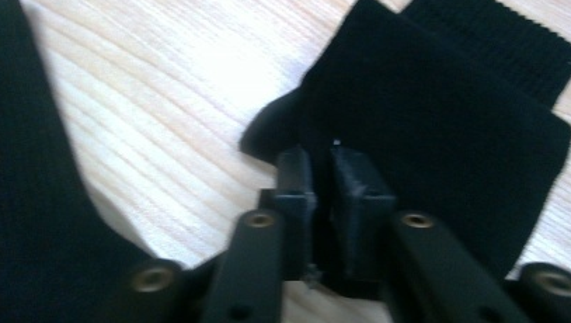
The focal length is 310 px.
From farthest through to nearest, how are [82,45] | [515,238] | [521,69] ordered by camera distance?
[82,45] → [521,69] → [515,238]

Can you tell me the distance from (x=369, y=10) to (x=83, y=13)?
0.409 ft

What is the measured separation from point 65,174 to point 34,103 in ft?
0.106

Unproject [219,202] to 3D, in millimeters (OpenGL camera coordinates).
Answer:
(-24, -15, -114)

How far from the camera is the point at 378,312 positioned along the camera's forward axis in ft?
0.303

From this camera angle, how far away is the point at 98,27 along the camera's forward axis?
0.134 m

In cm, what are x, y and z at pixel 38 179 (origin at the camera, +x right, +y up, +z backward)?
(-7.6, -0.5, -9.4)

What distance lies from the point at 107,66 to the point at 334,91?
98 mm

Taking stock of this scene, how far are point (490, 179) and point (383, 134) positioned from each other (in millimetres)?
35

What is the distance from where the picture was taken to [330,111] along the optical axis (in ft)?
0.323

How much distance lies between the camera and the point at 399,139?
0.096m

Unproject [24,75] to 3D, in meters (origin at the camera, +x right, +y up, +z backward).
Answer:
(-0.105, 0.035, -0.124)

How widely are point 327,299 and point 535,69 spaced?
0.113m

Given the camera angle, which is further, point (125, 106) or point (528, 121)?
point (125, 106)

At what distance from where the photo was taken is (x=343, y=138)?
0.324 feet

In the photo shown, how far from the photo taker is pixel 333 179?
0.092m

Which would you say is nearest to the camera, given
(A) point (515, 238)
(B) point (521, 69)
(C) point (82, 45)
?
(A) point (515, 238)

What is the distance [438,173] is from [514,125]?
0.027 m

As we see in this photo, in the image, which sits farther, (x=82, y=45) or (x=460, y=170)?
(x=82, y=45)

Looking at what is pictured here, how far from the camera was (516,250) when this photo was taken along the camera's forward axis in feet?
0.293

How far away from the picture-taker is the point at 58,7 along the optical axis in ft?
0.450

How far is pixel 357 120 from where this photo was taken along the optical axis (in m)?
0.098

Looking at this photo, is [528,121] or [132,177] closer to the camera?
[528,121]
